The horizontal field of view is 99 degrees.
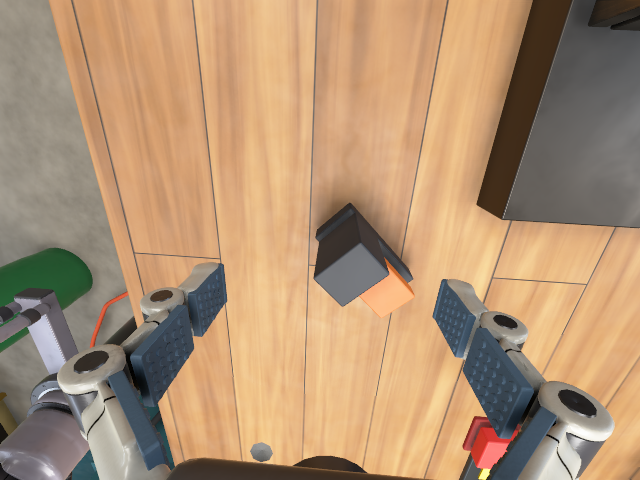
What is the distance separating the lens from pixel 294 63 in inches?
11.81

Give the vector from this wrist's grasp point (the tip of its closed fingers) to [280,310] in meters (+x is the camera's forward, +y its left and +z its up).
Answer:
(0.293, 0.067, -0.086)

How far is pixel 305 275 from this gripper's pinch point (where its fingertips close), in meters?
0.269

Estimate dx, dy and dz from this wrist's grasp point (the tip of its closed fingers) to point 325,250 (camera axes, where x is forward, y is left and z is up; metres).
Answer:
(0.165, -0.001, 0.013)

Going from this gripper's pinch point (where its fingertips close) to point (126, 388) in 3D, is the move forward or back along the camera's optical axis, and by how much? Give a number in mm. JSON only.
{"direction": "back", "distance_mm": 67}

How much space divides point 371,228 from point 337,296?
117 mm

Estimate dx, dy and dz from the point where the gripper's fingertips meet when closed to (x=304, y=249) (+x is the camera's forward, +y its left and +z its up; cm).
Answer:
(24.9, 2.7, 1.2)

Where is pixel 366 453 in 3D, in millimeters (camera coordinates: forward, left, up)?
(558, -95, -435)

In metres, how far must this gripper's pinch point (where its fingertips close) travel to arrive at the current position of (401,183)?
0.247

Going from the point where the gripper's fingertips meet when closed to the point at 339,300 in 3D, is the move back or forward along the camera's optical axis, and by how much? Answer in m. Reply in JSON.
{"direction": "forward", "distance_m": 0.136}

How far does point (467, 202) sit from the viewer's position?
1.141 feet

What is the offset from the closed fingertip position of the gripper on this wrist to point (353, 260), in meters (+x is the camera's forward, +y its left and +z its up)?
(0.118, -0.026, 0.006)

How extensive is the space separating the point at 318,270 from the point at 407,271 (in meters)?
0.146

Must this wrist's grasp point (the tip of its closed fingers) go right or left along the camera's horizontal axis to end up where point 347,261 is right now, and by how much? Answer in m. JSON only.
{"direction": "right", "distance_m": 0.021}

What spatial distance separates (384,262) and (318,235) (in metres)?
0.102

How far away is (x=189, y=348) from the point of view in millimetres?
108

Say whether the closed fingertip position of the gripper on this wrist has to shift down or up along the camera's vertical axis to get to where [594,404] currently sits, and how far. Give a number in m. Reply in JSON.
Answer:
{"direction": "down", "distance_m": 0.018}

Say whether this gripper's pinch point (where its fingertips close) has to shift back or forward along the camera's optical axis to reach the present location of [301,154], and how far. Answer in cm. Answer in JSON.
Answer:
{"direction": "forward", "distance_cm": 19.9}

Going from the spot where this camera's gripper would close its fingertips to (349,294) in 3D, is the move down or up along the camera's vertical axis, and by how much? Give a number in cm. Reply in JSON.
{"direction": "down", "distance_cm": 2.9}

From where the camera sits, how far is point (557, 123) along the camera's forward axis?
25.5 centimetres
